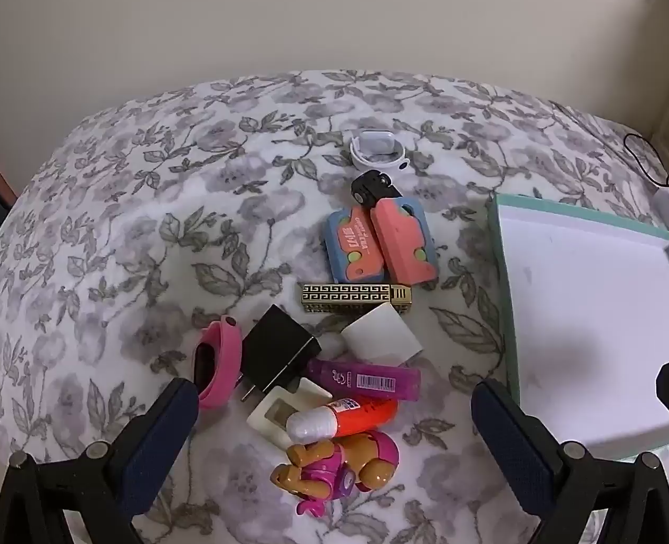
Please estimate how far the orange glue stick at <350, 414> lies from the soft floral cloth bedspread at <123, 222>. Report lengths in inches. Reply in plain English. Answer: Straight-line distance, the orange glue stick at <350, 414> to the soft floral cloth bedspread at <123, 222>: 13.3 in.
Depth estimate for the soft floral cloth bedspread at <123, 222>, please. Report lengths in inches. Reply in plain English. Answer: The camera sees the soft floral cloth bedspread at <123, 222> at a depth of 12.9 in.
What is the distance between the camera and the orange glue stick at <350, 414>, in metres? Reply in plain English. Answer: Measured from the camera, the orange glue stick at <350, 414> is 0.171 m away.
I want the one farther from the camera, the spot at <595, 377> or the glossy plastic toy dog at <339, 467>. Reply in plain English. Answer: Looking at the spot at <595, 377> and the glossy plastic toy dog at <339, 467>, the one further back is the spot at <595, 377>.
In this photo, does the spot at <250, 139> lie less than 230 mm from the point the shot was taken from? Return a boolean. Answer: false
